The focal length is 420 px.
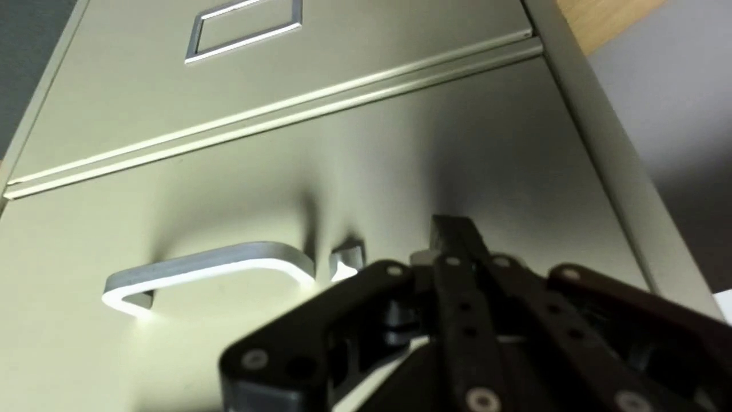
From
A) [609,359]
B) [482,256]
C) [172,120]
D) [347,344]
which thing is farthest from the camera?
[172,120]

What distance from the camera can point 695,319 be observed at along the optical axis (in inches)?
3.97

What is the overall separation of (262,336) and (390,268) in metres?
0.041

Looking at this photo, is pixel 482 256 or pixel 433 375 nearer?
pixel 433 375

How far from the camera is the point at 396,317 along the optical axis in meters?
0.121

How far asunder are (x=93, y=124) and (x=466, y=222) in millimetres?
268

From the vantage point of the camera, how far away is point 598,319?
4.46 inches

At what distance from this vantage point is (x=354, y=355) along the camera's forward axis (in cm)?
10.7

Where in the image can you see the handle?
(211,268)

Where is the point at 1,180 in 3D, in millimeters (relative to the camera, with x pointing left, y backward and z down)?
(251, -287, -19)

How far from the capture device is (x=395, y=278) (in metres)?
0.116

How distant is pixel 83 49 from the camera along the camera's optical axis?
0.341 m

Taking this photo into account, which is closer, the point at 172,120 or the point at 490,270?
the point at 490,270

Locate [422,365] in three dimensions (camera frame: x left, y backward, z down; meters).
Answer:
(-0.011, -0.087, 0.033)

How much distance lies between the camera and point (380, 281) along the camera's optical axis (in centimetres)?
11.4

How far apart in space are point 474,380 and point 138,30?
0.370 meters

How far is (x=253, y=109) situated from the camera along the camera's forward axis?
25.1 centimetres

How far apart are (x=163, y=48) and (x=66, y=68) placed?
9.2 centimetres
